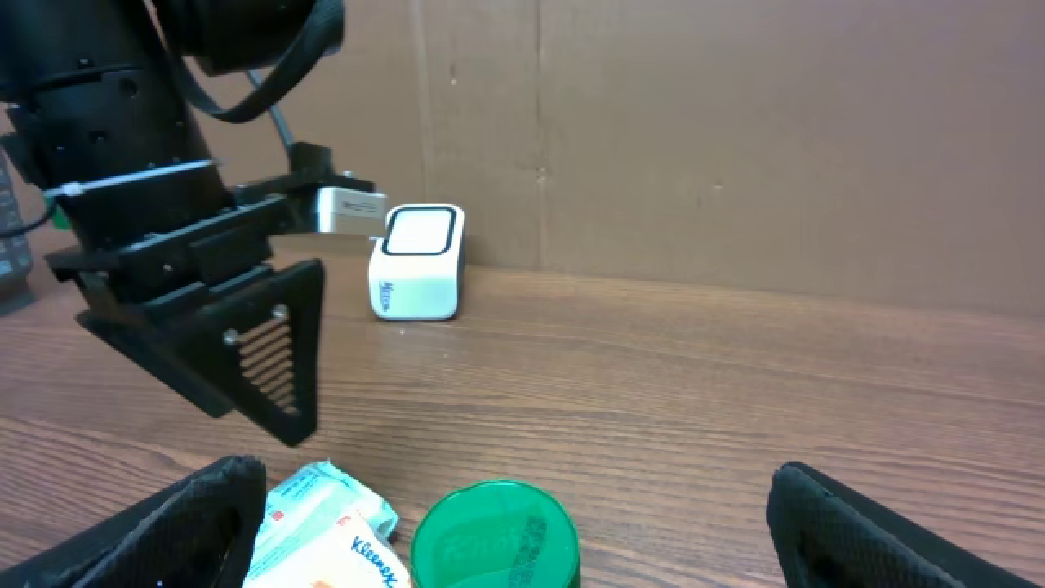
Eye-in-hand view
Of the small white box seen at [418, 252] and the green-lidded jar seen at [495, 538], the one with the larger depth is the small white box.
The estimated width of the small white box seen at [418, 252] is 4 in.
A string stretched from the green-lidded jar seen at [495, 538] to the small white box seen at [418, 252] would measure 15 in.
